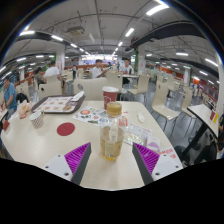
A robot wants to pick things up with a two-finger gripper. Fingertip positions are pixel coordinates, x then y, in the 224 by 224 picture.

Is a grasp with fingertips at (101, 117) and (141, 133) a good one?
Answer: No

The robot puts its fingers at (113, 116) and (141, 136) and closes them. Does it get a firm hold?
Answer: No

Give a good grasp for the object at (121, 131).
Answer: [[96, 125], [127, 114]]

